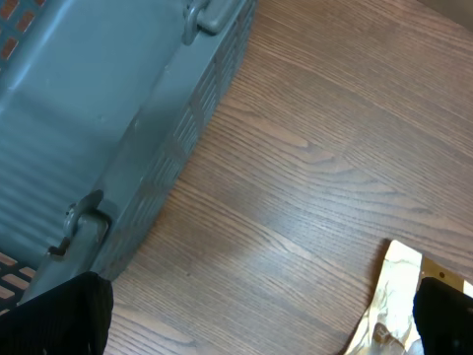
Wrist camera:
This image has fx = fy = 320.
The grey basket located at (87, 80) sits 401 mm from the gripper's fingertips.
